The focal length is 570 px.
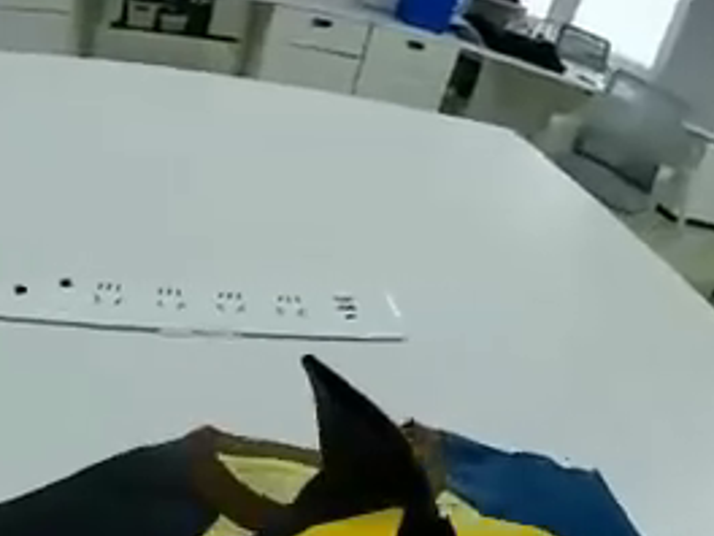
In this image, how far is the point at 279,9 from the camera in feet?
6.636

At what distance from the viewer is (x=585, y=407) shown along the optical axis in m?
0.381

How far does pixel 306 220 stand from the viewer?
0.508 m

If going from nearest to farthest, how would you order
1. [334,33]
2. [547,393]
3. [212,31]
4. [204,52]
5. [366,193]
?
1. [547,393]
2. [366,193]
3. [334,33]
4. [204,52]
5. [212,31]

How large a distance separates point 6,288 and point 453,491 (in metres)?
0.301

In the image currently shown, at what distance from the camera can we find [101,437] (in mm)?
260

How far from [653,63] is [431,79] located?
3.753 meters

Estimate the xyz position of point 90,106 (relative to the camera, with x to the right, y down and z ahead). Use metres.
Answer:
(-0.317, -0.187, 0.604)

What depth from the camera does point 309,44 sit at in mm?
2126

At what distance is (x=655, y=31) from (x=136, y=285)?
19.273ft

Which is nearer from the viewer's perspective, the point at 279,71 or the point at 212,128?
the point at 212,128

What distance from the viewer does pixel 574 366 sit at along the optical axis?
0.421 metres

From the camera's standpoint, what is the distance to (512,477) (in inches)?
11.81

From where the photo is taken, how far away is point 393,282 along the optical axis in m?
0.457

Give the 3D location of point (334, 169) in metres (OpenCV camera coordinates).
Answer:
(-0.026, -0.108, 0.621)

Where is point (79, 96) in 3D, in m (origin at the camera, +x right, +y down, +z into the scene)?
(-0.344, -0.208, 0.621)

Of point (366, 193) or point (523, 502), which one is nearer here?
point (523, 502)

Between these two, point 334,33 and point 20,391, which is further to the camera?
point 334,33

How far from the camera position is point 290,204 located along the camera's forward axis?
52.6 cm

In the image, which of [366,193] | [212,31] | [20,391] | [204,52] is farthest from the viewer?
[212,31]

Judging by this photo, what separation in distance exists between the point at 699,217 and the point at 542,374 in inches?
176.22

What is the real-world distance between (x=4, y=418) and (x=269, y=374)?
158 millimetres

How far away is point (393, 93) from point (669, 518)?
221.9 centimetres
